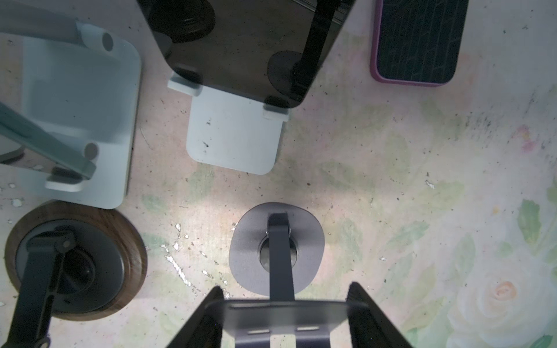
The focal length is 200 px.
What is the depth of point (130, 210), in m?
0.154
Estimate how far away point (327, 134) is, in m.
0.163
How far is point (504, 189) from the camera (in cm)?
19.5
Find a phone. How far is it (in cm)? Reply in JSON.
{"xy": [418, 28], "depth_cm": 15.0}
